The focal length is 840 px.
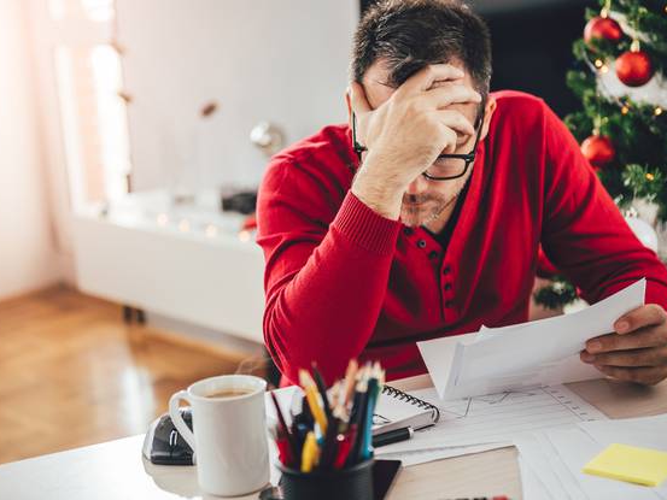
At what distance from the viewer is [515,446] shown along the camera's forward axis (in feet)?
3.23

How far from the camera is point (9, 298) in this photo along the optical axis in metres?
4.25

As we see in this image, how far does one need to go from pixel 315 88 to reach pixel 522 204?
1.67 m

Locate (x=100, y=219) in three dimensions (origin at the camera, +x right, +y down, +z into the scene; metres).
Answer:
(-0.97, -0.13, 3.51)

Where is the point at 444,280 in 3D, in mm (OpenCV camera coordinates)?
(178, 48, 1352)

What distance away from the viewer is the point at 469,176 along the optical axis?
1381 mm

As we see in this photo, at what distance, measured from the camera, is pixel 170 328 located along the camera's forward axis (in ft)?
12.0

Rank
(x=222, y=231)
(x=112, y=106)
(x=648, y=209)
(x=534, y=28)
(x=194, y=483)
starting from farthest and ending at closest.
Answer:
1. (x=112, y=106)
2. (x=222, y=231)
3. (x=534, y=28)
4. (x=648, y=209)
5. (x=194, y=483)

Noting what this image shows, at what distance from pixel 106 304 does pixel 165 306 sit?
36.2 inches

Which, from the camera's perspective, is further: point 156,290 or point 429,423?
point 156,290

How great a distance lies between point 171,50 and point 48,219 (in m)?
1.44

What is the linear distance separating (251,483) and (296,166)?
61 centimetres

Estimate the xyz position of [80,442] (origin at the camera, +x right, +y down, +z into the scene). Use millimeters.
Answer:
(-776, 591, 2590)

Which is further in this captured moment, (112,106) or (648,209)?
(112,106)

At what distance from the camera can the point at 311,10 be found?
115 inches

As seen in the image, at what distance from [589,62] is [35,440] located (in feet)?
6.46

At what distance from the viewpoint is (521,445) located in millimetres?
984

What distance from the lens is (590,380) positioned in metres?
1.17

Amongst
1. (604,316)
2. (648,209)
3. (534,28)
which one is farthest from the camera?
(534,28)

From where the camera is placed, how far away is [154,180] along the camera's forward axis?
3707 mm

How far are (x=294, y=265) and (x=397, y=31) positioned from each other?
0.37 metres

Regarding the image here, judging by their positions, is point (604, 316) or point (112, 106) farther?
point (112, 106)

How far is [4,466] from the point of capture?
101 centimetres
